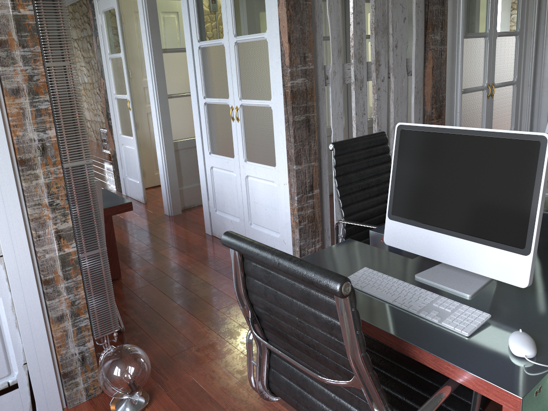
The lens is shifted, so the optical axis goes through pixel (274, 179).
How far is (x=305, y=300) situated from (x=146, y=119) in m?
5.02

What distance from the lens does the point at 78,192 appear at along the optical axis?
6.48 feet

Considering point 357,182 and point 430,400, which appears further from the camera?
point 357,182

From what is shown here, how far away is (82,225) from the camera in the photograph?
2.00 meters

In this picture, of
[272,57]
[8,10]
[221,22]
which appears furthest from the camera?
[221,22]

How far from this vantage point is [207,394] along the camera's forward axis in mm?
2144

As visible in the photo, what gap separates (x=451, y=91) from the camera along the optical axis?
3.45 metres

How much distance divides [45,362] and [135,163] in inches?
133

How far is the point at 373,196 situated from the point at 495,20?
87.3 inches

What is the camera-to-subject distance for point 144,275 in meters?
3.41

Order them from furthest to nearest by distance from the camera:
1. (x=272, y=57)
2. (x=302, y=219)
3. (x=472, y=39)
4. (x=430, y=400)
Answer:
1. (x=472, y=39)
2. (x=272, y=57)
3. (x=302, y=219)
4. (x=430, y=400)

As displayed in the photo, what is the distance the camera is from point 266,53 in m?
3.06

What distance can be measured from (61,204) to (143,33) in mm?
2810

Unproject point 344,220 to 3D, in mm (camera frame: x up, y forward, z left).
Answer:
(-203, 2300, -342)

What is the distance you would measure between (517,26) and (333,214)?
89.1 inches

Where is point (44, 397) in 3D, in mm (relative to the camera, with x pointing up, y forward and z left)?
(-942, 2045, 989)

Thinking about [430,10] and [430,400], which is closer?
[430,400]

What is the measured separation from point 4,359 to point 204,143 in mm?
2277

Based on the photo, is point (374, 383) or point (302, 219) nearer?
point (374, 383)

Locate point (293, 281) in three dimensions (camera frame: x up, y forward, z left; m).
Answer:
(-0.24, 1.10, -0.05)

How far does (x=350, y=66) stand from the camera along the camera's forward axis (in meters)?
2.85

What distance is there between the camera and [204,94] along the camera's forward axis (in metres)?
3.77

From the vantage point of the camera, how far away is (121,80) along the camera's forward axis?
5.07 meters
